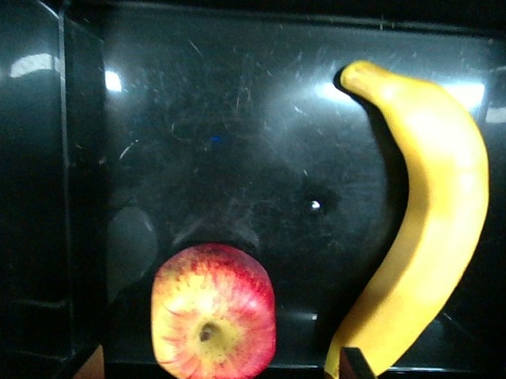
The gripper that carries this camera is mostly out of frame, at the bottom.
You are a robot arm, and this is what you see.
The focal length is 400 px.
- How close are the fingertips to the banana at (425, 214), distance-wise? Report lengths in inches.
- The separation between the fingertips and the banana at (425, 214) measures 5.3 in.
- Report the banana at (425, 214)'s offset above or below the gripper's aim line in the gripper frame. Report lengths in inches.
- The up/down move of the end effector in its own frame that lines it up with the banana at (425, 214) is 2.3 in up.
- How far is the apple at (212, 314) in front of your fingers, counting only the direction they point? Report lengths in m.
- Ignoring sideways offset, the apple at (212, 314) is ahead of the fingertips along the tool axis by 0.026 m.
